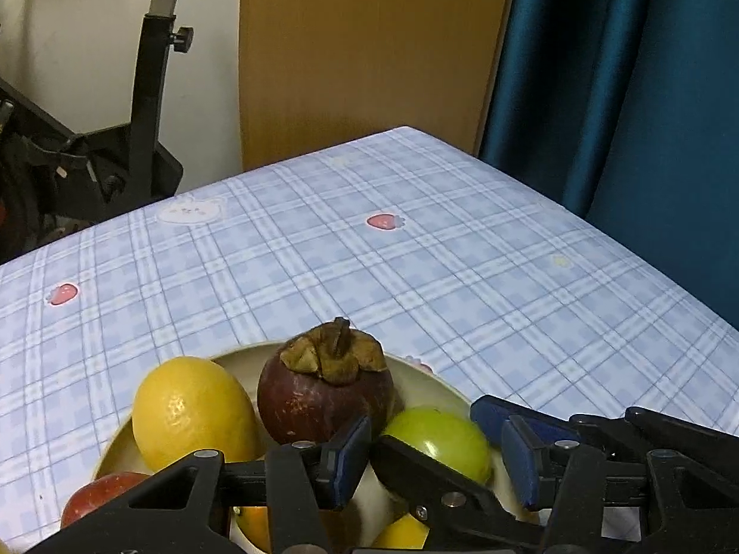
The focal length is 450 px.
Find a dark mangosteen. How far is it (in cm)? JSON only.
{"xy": [325, 388], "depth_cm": 16.4}
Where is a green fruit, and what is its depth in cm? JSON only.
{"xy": [444, 445], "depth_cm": 16.1}
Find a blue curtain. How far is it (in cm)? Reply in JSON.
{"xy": [713, 96], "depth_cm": 30.2}
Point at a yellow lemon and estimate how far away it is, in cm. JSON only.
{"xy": [191, 415], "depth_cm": 14.7}
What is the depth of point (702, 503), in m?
0.073
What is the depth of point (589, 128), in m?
0.459
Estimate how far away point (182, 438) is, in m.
0.142
